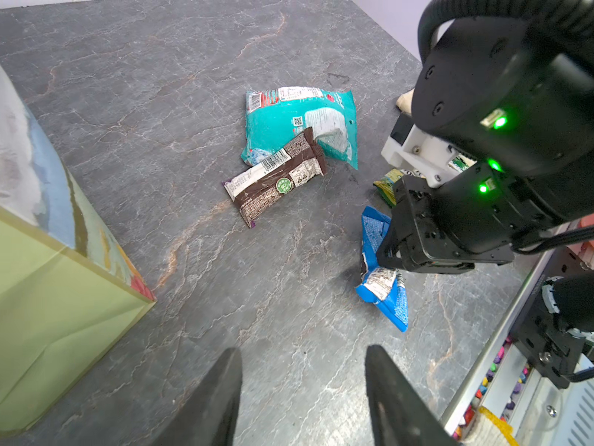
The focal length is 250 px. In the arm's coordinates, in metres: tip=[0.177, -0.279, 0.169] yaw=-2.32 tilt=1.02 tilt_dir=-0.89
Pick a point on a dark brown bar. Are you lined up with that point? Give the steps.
Dark brown bar: pixel (277, 177)
Where the gripper would land if it went straight down: (257, 374)
Gap right in the image ≈ 0.004 m
Gap up in the image ≈ 0.176 m
Image right, in the arm's axes = (cos(yaw), sin(yaw)) = (cos(-2.32), sin(-2.32)) = (-0.681, -0.732)
Image up, in the arm's axes = (-sin(yaw), cos(yaw)) = (0.732, -0.681)
Move = gap right * image right + gap up * image up = 0.004 * (-0.681, -0.732) + 0.176 * (0.732, -0.681) = (0.126, -0.123) m
Target = tip + move = (0.177, -0.279) + (0.126, -0.123) = (0.303, -0.402) m
Distance to move = sqrt(0.126^2 + (-0.123)^2) = 0.176 m
Lined up (within 0.02 m)? 0.176 >= 0.02, so no
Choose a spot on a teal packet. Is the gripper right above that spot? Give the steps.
Teal packet: pixel (300, 120)
Where the gripper would land if it went straight down: (257, 374)
Gap right in the image ≈ 0.029 m
Gap up in the image ≈ 0.262 m
Image right, in the arm's axes = (cos(yaw), sin(yaw)) = (cos(-2.32), sin(-2.32)) = (-0.681, -0.732)
Image up, in the arm's axes = (-sin(yaw), cos(yaw)) = (0.732, -0.681)
Move = gap right * image right + gap up * image up = 0.029 * (-0.681, -0.732) + 0.262 * (0.732, -0.681) = (0.172, -0.200) m
Target = tip + move = (0.177, -0.279) + (0.172, -0.200) = (0.349, -0.479) m
Distance to move = sqrt(0.172^2 + (-0.200)^2) = 0.264 m
Lined up (within 0.02 m)? 0.264 >= 0.02, so no
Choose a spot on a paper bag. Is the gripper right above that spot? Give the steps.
Paper bag: pixel (15, 289)
Where the gripper would land if it went straight down: (257, 374)
Gap right in the image ≈ -0.117 m
Gap up in the image ≈ 0.028 m
Image right, in the arm's axes = (cos(yaw), sin(yaw)) = (cos(-2.32), sin(-2.32)) = (-0.681, -0.732)
Image up, in the arm's axes = (-sin(yaw), cos(yaw)) = (0.732, -0.681)
Move = gap right * image right + gap up * image up = -0.117 * (-0.681, -0.732) + 0.028 * (0.732, -0.681) = (0.100, 0.067) m
Target = tip + move = (0.177, -0.279) + (0.100, 0.067) = (0.277, -0.212) m
Distance to move = sqrt(0.100^2 + 0.067^2) = 0.120 m
Lined up (within 0.02 m)? 0.120 >= 0.02, so no
